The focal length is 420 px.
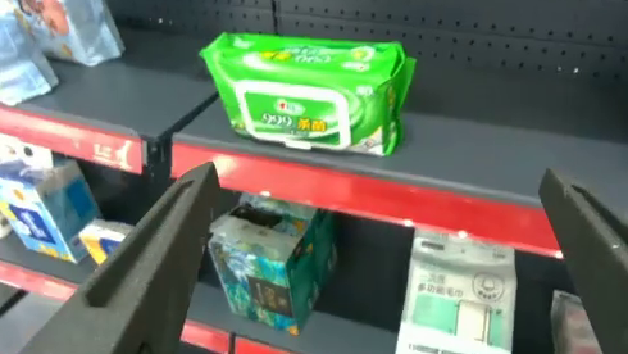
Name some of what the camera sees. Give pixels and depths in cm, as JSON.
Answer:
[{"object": "green wipes pack", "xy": [306, 90], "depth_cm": 38.9}]

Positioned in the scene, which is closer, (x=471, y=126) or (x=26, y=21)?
(x=471, y=126)

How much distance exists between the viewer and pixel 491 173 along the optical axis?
0.390 metres

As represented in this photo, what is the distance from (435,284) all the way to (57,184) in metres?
0.659

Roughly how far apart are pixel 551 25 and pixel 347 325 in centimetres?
53.9

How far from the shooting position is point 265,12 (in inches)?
26.17

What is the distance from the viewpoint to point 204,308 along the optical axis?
0.729 m

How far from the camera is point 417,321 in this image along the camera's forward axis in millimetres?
619

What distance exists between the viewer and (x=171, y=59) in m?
0.636

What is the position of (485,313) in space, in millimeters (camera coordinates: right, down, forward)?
(260, 207, 609)

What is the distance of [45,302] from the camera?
1137mm

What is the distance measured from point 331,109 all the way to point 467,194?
147 millimetres

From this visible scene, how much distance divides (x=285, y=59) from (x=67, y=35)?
1.208 feet

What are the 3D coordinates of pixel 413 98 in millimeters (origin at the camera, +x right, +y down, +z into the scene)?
(125, -99, 525)

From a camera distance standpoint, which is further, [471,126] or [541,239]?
[471,126]

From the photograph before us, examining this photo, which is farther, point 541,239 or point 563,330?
point 563,330

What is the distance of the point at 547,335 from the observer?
65.9cm

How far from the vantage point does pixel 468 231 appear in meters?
0.377
